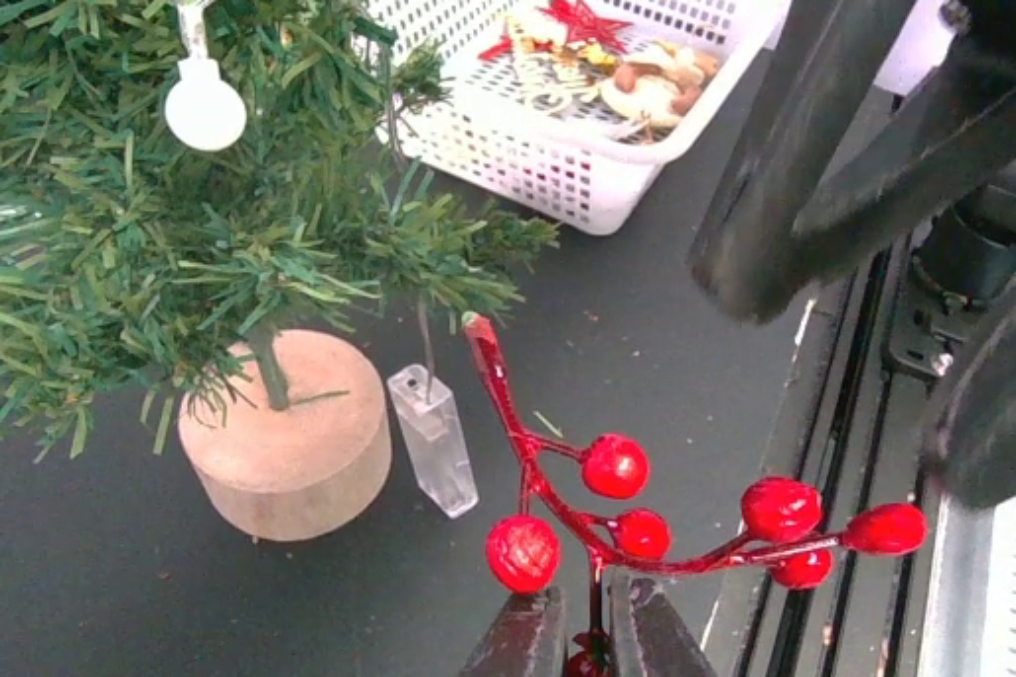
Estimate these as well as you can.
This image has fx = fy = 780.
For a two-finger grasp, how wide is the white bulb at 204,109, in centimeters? About 1.5 cm.
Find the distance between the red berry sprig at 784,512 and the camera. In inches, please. About 3.6 in.
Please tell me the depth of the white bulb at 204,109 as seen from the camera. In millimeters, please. About 159 mm.
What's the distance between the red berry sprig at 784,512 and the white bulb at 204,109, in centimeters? About 14.0 cm.
